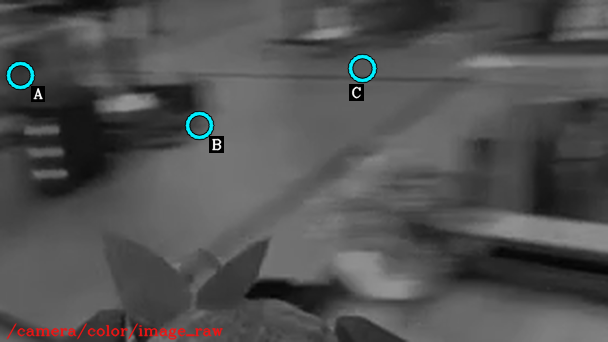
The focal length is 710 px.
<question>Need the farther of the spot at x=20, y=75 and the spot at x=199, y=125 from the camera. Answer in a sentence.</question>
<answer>The spot at x=199, y=125 lies farther out.</answer>
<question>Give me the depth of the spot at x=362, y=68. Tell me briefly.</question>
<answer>Maybe 5.60 m.</answer>
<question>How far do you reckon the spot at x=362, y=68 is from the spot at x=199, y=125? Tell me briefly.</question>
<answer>Best guess: 1.47 m.</answer>
